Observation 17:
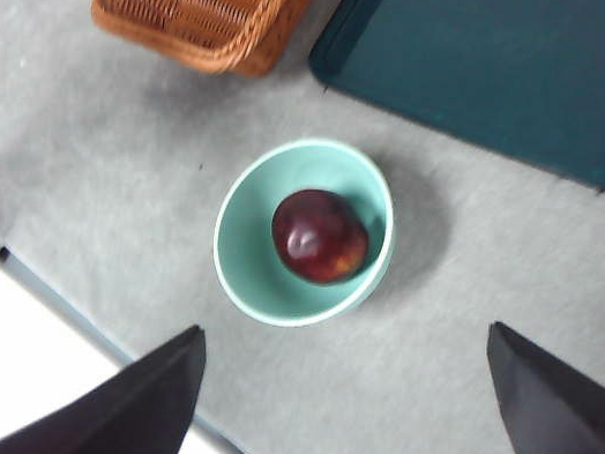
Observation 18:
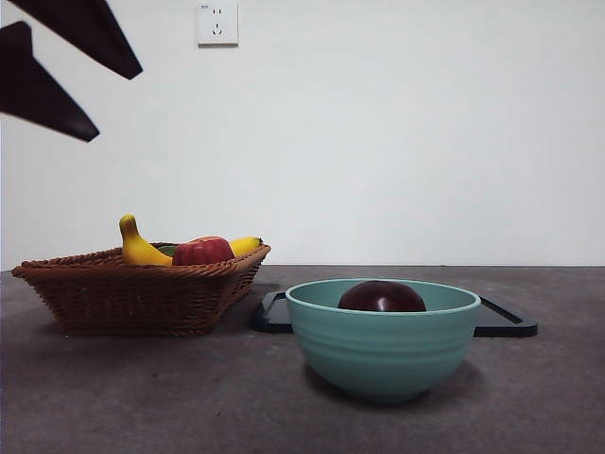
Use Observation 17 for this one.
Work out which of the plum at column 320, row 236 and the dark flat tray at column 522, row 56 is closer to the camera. the plum
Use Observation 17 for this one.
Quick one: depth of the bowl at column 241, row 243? 35.6 cm
